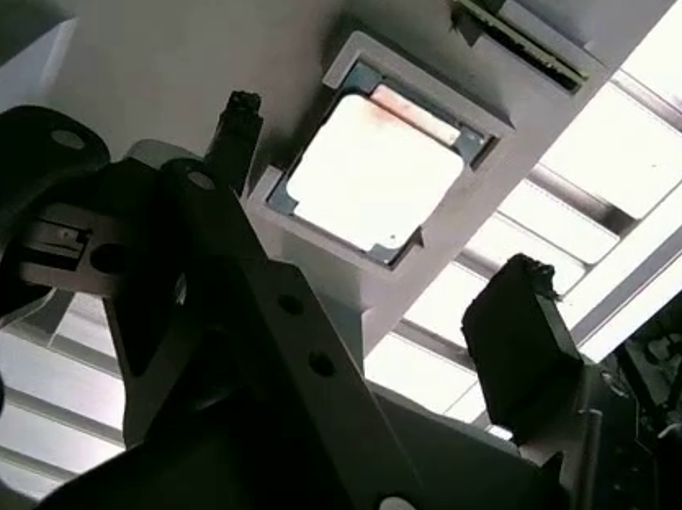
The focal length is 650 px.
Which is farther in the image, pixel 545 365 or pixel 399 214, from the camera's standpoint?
pixel 399 214

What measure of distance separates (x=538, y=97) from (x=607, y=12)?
0.096 feet

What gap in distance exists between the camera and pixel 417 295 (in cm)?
23.9

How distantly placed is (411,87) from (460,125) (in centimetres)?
1.9

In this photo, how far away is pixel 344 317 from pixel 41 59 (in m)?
0.13

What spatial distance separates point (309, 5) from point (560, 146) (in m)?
0.09

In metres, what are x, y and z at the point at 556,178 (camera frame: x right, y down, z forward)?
(0.073, -0.026, 0.221)

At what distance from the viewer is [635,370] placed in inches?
43.93

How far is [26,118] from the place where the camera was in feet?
0.33

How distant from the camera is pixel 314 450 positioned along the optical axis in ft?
0.22

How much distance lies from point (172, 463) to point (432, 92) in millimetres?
141

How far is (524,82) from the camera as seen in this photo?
0.629 ft

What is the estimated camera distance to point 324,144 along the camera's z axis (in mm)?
188

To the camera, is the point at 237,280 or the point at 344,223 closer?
the point at 237,280

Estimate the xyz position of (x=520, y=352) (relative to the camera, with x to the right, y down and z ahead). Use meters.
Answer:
(0.036, 0.020, 0.132)

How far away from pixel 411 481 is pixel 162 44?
0.16 meters

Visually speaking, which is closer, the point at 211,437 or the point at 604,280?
the point at 211,437

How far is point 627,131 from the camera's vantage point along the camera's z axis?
0.21 metres

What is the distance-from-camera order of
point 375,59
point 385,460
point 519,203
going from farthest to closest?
point 519,203 > point 375,59 > point 385,460

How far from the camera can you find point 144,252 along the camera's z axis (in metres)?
0.10

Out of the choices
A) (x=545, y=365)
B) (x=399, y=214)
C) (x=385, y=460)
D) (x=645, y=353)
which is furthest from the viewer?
(x=645, y=353)

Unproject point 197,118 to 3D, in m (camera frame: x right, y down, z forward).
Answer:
(-0.044, -0.042, 0.199)

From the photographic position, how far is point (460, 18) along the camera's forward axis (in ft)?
0.59
